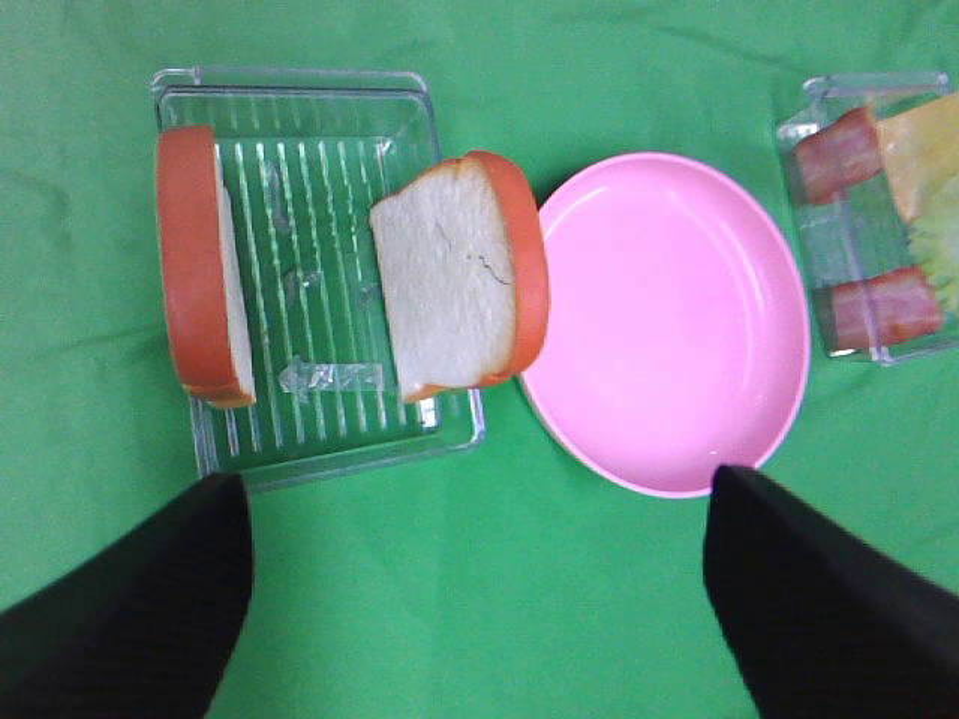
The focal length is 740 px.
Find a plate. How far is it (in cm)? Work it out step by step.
Location: (670, 367)
Edge pixels: (651, 493), (689, 160)
Apparent size = sqrt((689 - 651)**2 + (493 - 160)**2) = 335 px
Physical size ~ 20.6 cm
Depth = focal length * physical size / apparent size = 740 * 20.6 / 335 = 45.5 cm
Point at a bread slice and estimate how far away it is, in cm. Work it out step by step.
Location: (460, 253)
Edge pixels: (445, 161), (482, 385)
Apparent size = sqrt((482 - 445)**2 + (385 - 161)**2) = 227 px
Physical size ~ 10.1 cm
Depth = focal length * physical size / apparent size = 740 * 10.1 / 227 = 32.9 cm
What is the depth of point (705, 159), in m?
0.511
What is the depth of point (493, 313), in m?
0.306
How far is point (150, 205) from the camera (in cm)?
37.2
